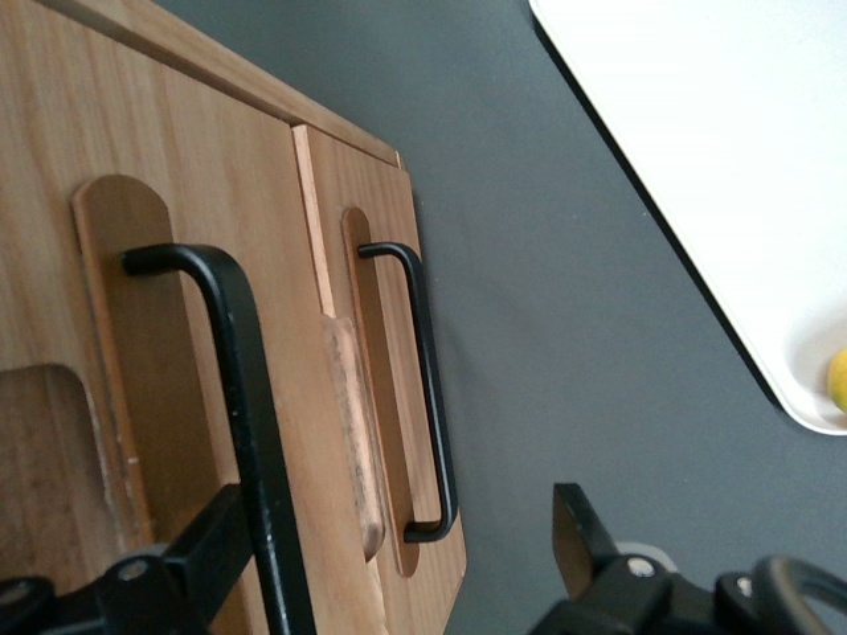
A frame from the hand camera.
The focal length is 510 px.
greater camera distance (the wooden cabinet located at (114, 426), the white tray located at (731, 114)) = The white tray.
